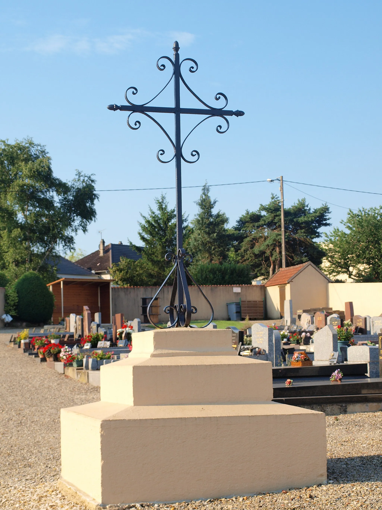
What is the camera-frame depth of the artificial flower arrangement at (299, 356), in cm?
1067.2
